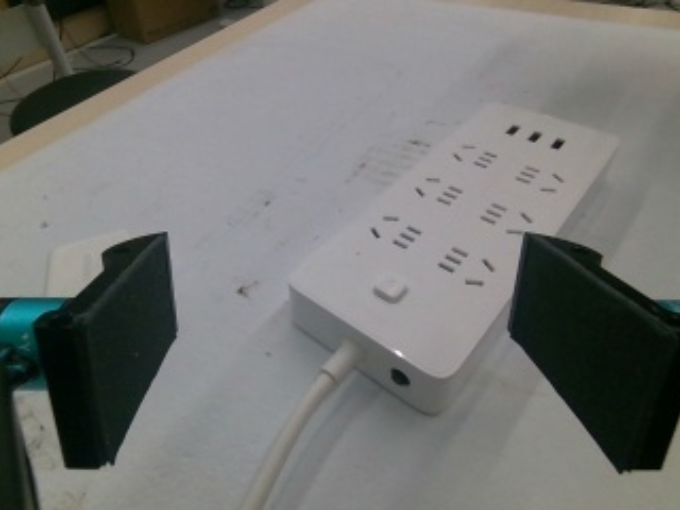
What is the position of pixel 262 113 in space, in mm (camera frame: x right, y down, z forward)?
(-66, -120, 387)

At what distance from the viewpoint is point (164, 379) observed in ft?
0.692

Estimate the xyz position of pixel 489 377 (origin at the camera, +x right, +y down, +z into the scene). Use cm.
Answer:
(6.7, 5.5, 21.3)

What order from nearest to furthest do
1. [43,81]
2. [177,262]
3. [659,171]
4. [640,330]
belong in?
[640,330]
[177,262]
[659,171]
[43,81]

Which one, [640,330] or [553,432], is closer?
[640,330]

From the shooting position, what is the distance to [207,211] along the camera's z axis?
298mm

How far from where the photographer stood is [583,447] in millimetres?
191

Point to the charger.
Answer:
(79, 260)

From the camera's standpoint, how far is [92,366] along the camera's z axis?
0.224ft

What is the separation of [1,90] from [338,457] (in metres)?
2.530

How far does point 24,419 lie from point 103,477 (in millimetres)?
51

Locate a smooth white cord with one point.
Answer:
(302, 423)

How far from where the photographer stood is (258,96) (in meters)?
0.411

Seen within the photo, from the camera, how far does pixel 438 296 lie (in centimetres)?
20.7

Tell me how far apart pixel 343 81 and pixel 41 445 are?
0.363 metres

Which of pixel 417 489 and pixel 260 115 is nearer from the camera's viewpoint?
pixel 417 489

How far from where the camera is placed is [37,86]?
2001 millimetres

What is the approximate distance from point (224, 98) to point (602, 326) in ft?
1.280

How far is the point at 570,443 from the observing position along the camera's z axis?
7.55 inches
